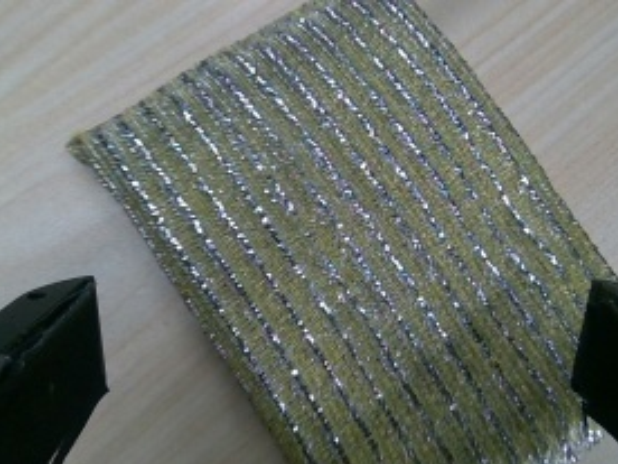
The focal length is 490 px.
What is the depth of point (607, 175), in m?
0.128
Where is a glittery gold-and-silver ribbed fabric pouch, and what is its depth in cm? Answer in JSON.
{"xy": [381, 261], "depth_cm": 11.8}
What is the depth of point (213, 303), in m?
0.114
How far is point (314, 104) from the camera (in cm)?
12.3
